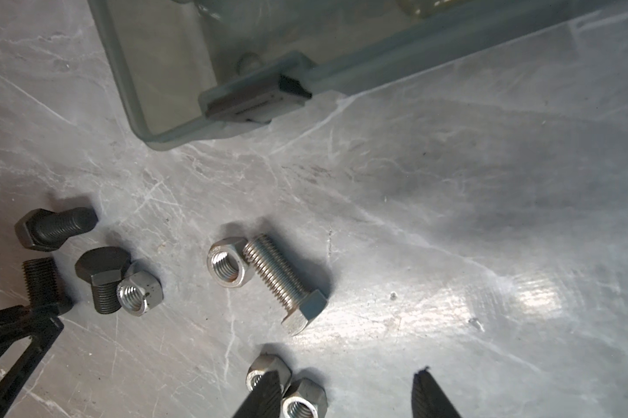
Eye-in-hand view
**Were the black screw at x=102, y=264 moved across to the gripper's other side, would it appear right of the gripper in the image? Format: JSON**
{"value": "yes"}

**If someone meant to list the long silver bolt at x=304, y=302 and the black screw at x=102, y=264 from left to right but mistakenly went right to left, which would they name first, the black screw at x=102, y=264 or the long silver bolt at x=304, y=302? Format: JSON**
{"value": "the long silver bolt"}

